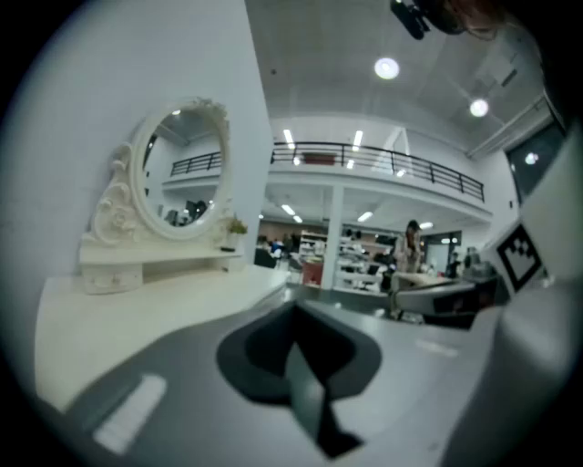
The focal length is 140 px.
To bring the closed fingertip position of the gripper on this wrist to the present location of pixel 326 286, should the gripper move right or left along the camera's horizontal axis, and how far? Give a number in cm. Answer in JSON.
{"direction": "right", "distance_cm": 74.6}

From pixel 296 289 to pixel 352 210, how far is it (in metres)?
3.10

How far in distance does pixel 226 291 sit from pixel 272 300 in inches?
8.49

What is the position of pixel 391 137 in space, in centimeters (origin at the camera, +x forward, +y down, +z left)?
(340.9, -317.5, -325.3)

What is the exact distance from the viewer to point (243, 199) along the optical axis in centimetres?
101.5

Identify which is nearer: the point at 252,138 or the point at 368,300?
the point at 252,138

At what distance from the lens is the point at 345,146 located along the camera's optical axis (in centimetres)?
327.6

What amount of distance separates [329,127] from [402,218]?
12.610ft

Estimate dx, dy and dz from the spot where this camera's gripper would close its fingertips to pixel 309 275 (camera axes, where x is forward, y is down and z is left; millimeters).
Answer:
(3139, 985, -396)

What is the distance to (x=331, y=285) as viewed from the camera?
2.88 meters

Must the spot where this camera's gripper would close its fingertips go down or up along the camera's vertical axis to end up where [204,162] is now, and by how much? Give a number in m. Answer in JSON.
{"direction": "up", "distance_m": 0.419}

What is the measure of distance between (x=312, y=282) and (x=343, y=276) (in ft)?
2.65

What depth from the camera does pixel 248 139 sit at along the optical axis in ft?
2.92

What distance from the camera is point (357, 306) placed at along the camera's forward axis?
2.03 m

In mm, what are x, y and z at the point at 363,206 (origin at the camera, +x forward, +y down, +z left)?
(3922, -823, -2164)

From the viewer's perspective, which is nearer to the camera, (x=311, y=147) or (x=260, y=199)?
(x=260, y=199)

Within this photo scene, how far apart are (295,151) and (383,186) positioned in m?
2.43

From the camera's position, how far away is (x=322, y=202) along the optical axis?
14.083 ft

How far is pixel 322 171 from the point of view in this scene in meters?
3.00

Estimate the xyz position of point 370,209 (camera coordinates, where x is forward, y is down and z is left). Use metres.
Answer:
(3.991, -0.762, -2.461)

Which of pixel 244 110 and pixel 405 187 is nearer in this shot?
pixel 244 110

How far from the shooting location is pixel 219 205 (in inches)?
27.69

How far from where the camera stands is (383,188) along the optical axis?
280.8 centimetres

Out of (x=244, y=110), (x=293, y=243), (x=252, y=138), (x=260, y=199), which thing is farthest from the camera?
(x=293, y=243)

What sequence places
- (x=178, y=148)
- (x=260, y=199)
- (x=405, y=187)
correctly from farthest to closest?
(x=405, y=187), (x=260, y=199), (x=178, y=148)

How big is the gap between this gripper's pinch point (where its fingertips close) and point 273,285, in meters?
0.49

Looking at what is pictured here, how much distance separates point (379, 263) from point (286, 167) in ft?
10.83
